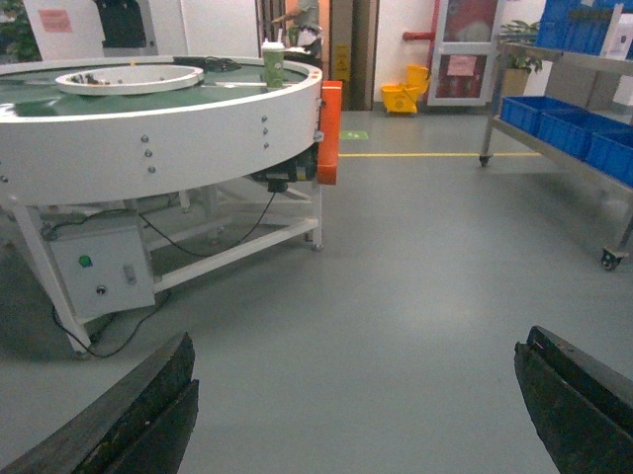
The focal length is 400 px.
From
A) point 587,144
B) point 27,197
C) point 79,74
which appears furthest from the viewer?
point 587,144

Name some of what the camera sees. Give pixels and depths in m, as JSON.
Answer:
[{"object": "shelf", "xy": [554, 152], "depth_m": 2.292}]

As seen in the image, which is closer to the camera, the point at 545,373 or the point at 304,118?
the point at 545,373

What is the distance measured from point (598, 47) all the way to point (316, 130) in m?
1.644

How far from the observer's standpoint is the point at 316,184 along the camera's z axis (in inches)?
74.64

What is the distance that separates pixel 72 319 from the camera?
1335 millimetres

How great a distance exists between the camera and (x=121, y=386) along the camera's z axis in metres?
0.076

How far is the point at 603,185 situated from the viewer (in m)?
1.934

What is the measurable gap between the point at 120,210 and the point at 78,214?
195 millimetres

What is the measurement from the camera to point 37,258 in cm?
119.7

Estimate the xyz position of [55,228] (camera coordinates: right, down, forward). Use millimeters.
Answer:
(-844, -59, 1245)

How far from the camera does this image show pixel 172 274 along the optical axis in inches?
62.09

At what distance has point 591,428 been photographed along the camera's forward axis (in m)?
0.078

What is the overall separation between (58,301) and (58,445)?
4.829ft

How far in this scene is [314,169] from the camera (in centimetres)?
171.0

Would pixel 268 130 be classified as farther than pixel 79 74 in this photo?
No

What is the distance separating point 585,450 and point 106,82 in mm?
2205

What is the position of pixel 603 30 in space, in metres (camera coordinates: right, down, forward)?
(1.434, -1.127, 2.061)
